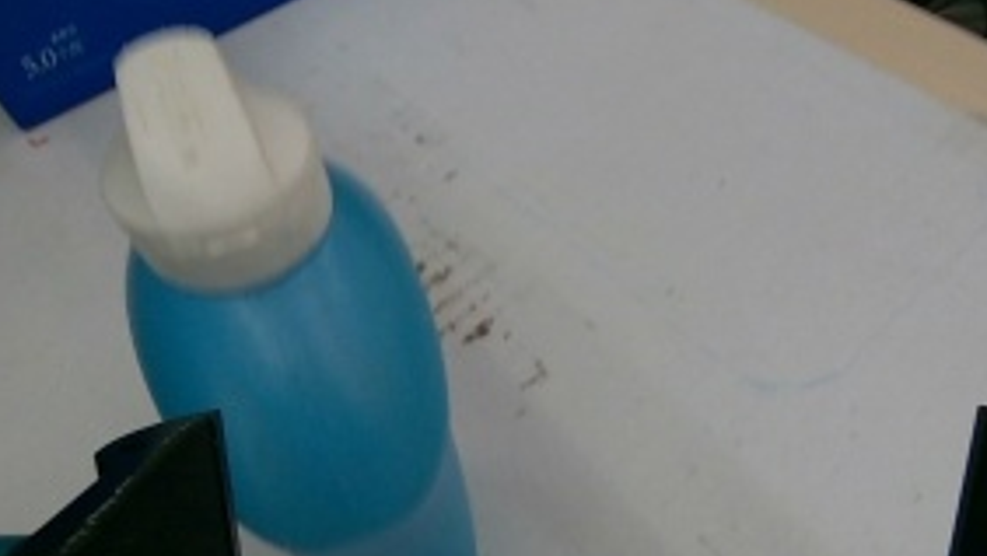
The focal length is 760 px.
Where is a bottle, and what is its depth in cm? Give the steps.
Location: (281, 316)
Edge pixels: (160, 402), (429, 313)
Apparent size = sqrt((429 - 160)^2 + (402 - 313)^2) = 283 px
Actual size ≈ 4.9 cm
Distance = focal length * actual size / apparent size = 760 * 4.9 / 283 = 13.2 cm
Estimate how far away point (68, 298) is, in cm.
34.8
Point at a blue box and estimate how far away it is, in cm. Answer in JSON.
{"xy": [40, 26], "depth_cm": 38.0}
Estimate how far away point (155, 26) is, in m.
0.417
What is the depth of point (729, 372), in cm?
31.2
